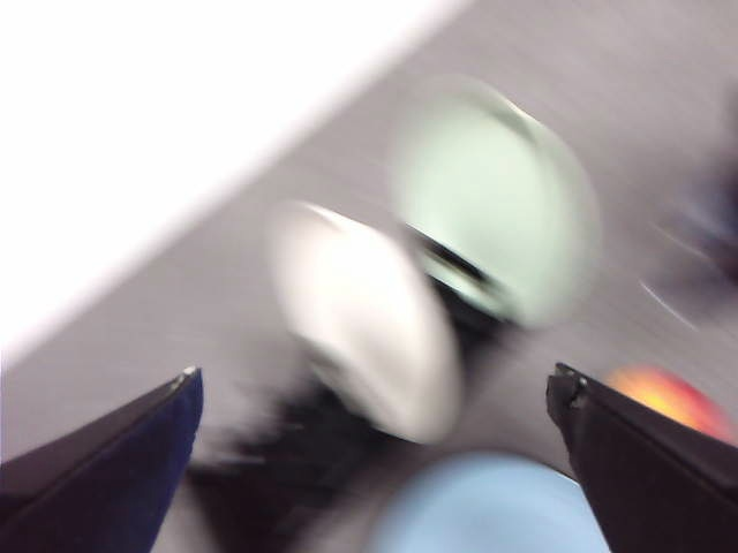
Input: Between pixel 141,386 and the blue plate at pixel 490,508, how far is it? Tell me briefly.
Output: I get 0.425 m.
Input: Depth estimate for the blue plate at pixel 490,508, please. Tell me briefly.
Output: It's about 0.418 m away.
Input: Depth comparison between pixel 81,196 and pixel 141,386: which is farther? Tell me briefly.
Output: The farther one is pixel 81,196.
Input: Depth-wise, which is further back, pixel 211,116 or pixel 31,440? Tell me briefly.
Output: Looks like pixel 211,116.
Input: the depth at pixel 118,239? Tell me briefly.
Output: It's roughly 0.784 m from the lens.
